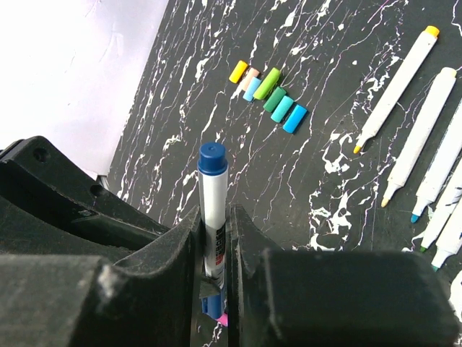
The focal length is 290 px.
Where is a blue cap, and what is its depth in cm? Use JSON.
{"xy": [212, 164], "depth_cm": 9.6}
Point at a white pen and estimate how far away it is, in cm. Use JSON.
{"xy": [445, 79], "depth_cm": 20.8}
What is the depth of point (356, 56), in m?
0.273
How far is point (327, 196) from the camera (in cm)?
27.1
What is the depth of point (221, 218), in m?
0.116
